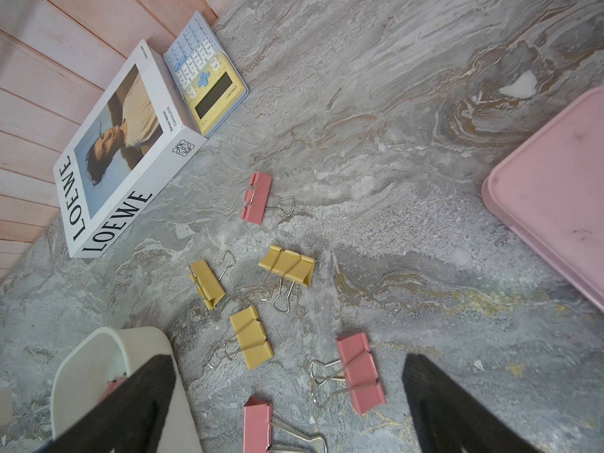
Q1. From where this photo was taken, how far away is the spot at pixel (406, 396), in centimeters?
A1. 20.7 cm

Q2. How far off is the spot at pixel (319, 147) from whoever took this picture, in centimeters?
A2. 26.3 cm

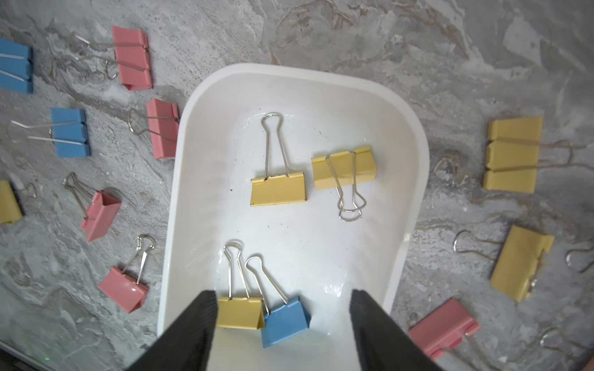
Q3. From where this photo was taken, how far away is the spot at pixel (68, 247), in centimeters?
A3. 26.6 cm

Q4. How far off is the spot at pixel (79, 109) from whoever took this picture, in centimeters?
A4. 23.2 cm

